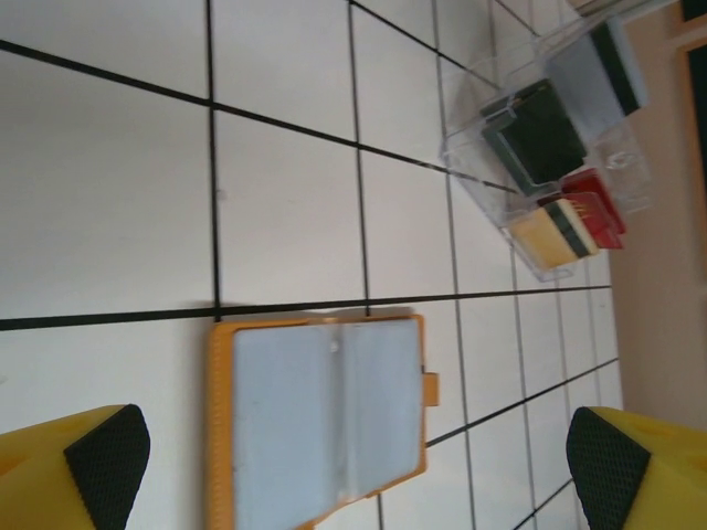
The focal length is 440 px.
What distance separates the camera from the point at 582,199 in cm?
37.1

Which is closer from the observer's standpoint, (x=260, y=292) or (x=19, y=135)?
(x=19, y=135)

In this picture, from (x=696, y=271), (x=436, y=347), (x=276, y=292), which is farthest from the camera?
(x=696, y=271)

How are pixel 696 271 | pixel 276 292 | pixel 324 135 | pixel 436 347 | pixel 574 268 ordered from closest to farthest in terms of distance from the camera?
pixel 276 292
pixel 324 135
pixel 436 347
pixel 574 268
pixel 696 271

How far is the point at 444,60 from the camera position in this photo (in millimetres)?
361

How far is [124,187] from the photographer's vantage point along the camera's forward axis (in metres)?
0.179

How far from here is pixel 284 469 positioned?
0.674 feet

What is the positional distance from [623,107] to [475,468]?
1.023 feet

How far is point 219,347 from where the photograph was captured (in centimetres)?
18.7

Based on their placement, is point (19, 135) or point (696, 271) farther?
point (696, 271)

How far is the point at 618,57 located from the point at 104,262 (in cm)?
36.8

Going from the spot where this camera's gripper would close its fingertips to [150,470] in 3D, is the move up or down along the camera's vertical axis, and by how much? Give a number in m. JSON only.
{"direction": "down", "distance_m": 0.048}

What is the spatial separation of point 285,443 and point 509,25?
0.465 metres

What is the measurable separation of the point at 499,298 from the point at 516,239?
63 millimetres

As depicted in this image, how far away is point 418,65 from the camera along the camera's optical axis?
13.14 inches

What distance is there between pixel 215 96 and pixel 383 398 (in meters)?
0.185

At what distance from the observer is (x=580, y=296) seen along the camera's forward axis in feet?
1.720

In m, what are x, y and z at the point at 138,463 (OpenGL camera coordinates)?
(-0.044, -0.041, -0.090)

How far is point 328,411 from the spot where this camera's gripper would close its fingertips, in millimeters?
141

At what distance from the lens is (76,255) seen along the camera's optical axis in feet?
0.541

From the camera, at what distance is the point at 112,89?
179 mm

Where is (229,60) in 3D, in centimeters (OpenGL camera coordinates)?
(-6.2, 10.5, -21.9)

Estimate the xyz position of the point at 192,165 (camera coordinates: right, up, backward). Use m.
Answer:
(-0.073, 0.047, -0.201)

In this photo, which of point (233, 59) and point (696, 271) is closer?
point (233, 59)

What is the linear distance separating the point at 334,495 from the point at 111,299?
0.479 ft

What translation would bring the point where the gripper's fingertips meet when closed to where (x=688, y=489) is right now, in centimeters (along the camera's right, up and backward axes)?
(4.6, 0.3, 3.3)

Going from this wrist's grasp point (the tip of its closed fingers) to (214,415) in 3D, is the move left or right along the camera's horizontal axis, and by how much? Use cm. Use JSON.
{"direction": "left", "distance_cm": 5.9}
